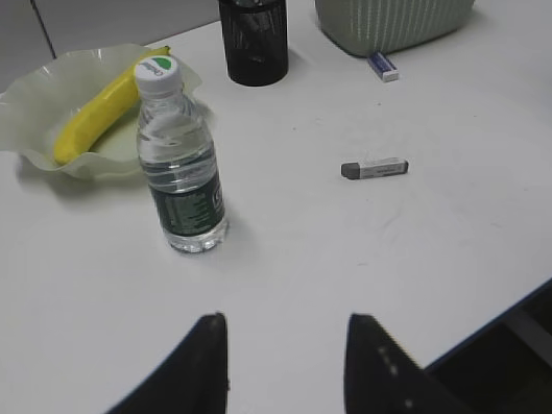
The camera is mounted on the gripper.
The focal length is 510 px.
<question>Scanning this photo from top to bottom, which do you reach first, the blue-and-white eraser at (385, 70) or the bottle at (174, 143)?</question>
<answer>the blue-and-white eraser</answer>
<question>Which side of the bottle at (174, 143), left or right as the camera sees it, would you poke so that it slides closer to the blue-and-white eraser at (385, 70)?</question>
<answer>left</answer>
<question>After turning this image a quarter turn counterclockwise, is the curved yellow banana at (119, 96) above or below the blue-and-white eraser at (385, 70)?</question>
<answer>below</answer>
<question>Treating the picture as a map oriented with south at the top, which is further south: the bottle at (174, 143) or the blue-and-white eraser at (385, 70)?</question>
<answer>the blue-and-white eraser</answer>
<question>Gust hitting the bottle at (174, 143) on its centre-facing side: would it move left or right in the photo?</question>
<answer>left</answer>
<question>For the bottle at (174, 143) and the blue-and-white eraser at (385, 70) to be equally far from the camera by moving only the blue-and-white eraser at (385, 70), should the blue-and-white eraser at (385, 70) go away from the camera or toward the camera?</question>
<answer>toward the camera</answer>
